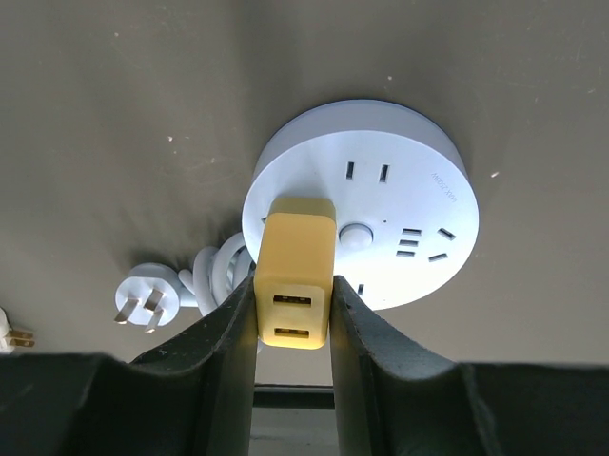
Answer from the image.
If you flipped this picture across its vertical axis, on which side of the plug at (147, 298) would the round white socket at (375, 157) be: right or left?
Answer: left
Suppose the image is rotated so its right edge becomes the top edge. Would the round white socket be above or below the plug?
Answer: above
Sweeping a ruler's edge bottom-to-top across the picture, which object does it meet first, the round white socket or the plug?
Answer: the plug
